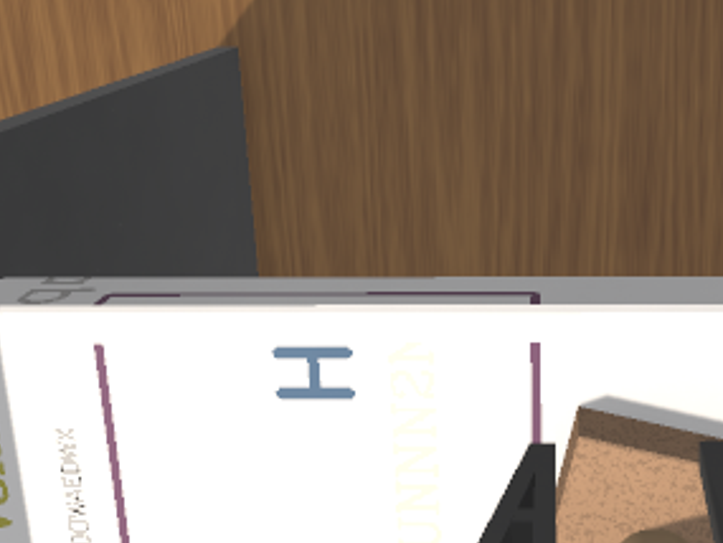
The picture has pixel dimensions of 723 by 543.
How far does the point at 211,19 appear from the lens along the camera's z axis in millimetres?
969

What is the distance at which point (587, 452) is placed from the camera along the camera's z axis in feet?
0.980

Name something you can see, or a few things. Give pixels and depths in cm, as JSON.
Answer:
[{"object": "box", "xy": [635, 496], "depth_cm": 30.1}]

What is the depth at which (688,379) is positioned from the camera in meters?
0.307

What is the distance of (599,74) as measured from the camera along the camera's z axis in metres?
0.912

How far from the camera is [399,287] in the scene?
334mm

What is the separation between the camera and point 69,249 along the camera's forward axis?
0.668m
